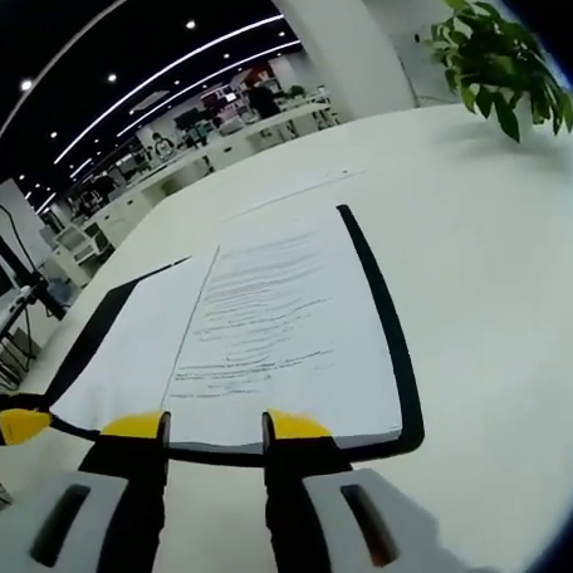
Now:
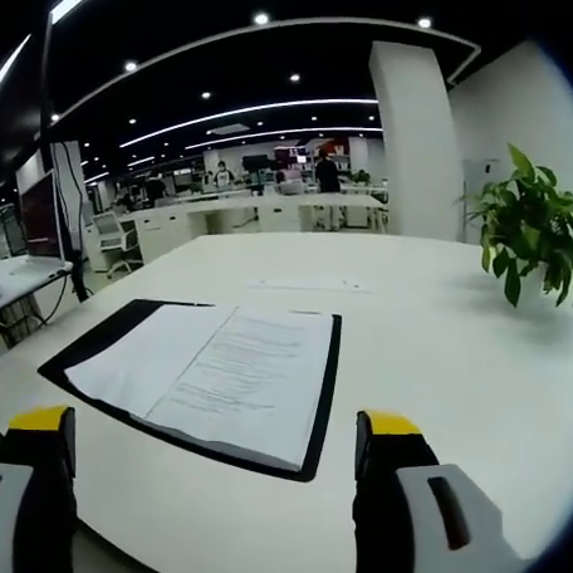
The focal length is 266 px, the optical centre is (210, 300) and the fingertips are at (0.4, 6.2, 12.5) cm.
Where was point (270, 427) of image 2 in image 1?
[331, 384]
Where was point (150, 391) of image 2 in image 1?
[145, 396]
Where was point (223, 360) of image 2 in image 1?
[223, 313]
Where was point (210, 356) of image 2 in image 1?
[206, 315]
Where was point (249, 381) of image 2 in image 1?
[269, 327]
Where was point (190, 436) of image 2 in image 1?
[214, 445]
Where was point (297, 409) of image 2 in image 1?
[358, 338]
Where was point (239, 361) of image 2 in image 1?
[245, 306]
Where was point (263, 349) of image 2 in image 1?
[271, 278]
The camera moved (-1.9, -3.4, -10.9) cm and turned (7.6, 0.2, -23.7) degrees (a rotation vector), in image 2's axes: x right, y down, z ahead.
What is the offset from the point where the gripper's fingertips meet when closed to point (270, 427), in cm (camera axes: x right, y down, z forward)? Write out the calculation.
Match in image 1: (331, 384)
Lens distortion: too large to triangulate
Estimated depth ≈ 24.8 cm
Right of the camera ≈ 6.2 cm
Down from the camera ≈ 13.2 cm
Offset = (right, down, depth) - fingertips = (6.2, 13.2, 24.8) - (0.4, 6.2, 12.5) = (5.8, 7.0, 12.3) cm
Would the fingertips close on that exact spot? no
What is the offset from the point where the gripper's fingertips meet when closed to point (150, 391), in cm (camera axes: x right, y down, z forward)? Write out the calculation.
Match in image 1: (145, 396)
Lens distortion: small
Corrected for the turn = (145, 396) rotated by (-7.6, -0.2, 23.7) degrees = (98, 400)
Disparity in x = 98 - 150 = -52 px
Pixels from centre = 98 - 210 = -112 px
Depth = (focal length * move right - pixels from centre * move ahead) / disparity = (266 * (-1.9) - (-112) * (-10.9)) / (-52) = (-505.4 - 1220.8) / (-52) = -1726.2 / (-52) = 33.2 cm
Right of the camera ≈ -8.0 cm
Down from the camera ≈ 12.1 cm
Offset = (right, down, depth) - fingertips = (-8.0, 12.1, 33.2) - (0.4, 6.2, 12.5) = (-8.4, 5.9, 20.7) cm
Would the fingertips close on that exact spot? no
